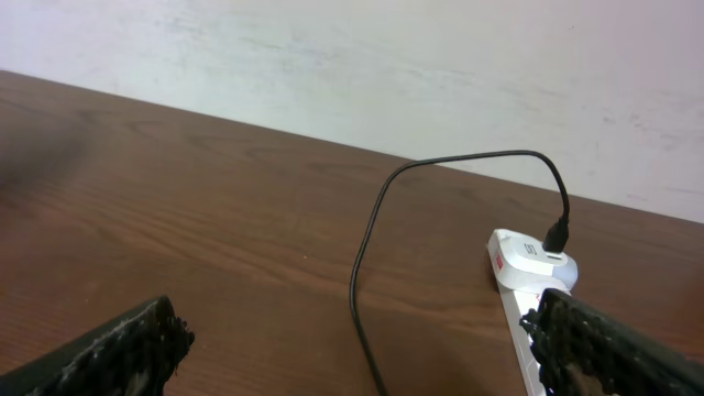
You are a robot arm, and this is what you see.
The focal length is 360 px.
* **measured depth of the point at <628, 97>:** 20 inches
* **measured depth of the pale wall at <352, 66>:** 22 inches
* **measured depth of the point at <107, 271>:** 12 inches
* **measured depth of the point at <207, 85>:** 24 inches
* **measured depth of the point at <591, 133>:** 22 inches
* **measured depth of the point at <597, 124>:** 21 inches
